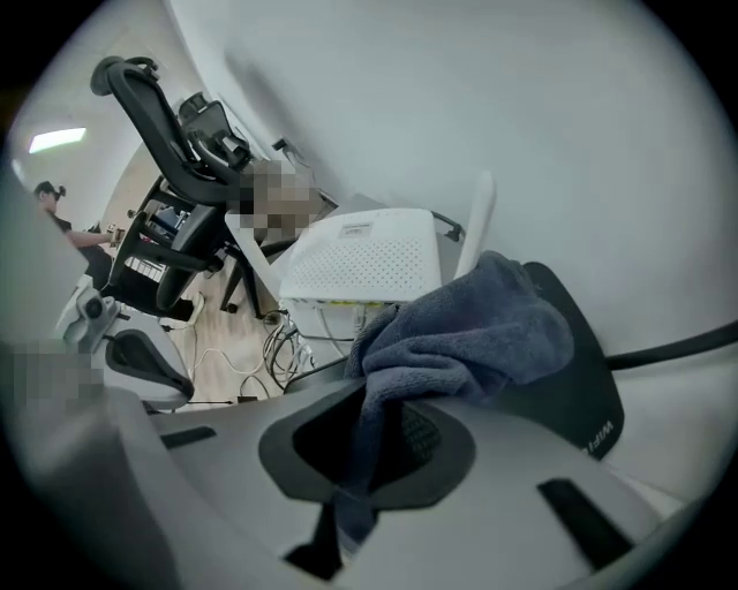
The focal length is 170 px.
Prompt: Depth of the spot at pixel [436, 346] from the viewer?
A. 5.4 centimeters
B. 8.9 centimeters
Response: B. 8.9 centimeters

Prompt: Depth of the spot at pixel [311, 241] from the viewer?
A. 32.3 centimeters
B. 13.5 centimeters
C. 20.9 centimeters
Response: C. 20.9 centimeters

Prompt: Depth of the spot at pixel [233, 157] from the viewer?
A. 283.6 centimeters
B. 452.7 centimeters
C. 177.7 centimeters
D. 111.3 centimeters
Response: D. 111.3 centimeters

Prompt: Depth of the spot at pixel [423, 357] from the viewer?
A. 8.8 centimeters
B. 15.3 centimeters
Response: A. 8.8 centimeters

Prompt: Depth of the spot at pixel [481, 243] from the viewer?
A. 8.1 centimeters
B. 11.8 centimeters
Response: A. 8.1 centimeters

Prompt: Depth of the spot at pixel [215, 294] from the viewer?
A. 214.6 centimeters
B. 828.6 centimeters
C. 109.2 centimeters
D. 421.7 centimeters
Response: C. 109.2 centimeters

